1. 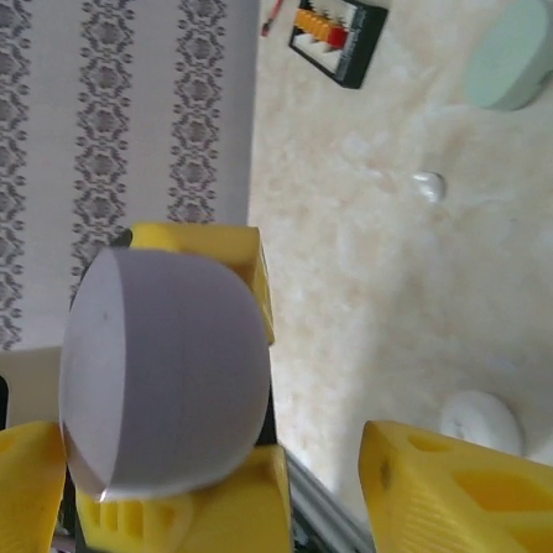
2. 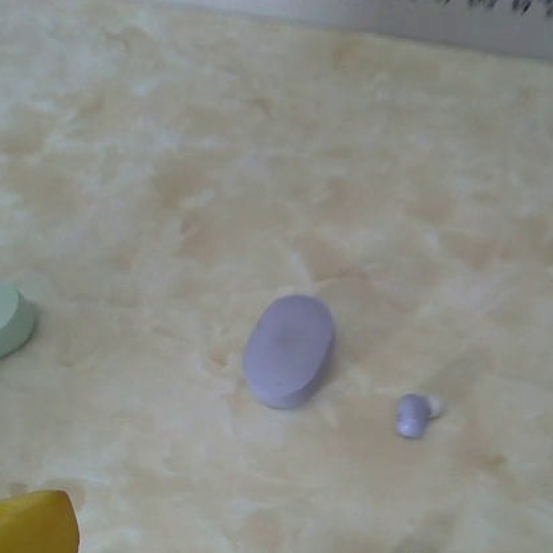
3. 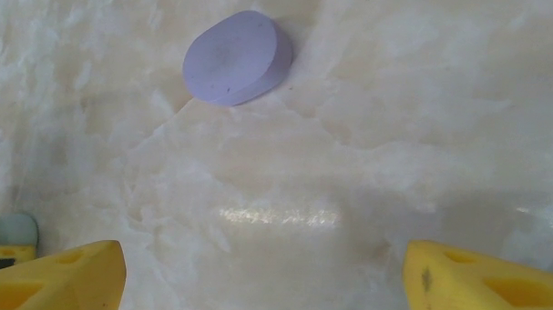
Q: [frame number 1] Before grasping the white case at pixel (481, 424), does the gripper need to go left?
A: No.
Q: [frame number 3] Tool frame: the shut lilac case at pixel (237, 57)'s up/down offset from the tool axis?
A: Approximately 2.4 centimetres up.
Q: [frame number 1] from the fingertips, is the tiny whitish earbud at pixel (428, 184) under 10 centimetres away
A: No.
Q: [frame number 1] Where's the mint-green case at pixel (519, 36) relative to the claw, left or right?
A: The answer is right.
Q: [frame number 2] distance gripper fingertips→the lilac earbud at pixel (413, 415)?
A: Looks like 16.8 centimetres.
